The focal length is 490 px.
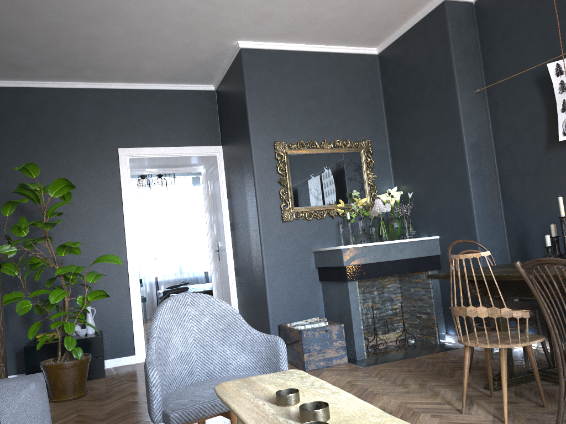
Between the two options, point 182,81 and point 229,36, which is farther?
point 182,81

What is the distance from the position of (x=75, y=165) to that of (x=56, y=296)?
1832mm

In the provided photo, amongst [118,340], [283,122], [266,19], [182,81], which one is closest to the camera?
[266,19]

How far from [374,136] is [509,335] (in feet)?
9.75

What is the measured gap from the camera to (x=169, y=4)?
3850mm

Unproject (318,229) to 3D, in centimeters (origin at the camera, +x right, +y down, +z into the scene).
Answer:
(34, 9, 473)

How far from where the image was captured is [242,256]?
5.17 meters

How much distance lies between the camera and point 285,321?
178 inches

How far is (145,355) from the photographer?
514 centimetres

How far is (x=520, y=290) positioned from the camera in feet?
8.98

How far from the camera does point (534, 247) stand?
12.6ft

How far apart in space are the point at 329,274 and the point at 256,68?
2076 mm

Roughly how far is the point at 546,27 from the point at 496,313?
235 centimetres

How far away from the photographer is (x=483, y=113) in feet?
13.6

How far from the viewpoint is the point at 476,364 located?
3598 mm

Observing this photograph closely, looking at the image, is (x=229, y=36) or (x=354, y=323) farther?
(x=229, y=36)

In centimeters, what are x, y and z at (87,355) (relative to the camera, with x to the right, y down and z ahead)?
(-163, 113, 408)

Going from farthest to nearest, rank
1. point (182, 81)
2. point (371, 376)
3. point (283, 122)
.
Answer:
point (182, 81)
point (283, 122)
point (371, 376)

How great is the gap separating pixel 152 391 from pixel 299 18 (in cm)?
351

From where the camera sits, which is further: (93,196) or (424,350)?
(93,196)

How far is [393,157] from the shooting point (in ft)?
16.6

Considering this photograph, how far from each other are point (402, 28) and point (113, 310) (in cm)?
404

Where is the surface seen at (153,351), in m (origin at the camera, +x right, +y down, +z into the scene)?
(-0.54, 0.55, 2.03)
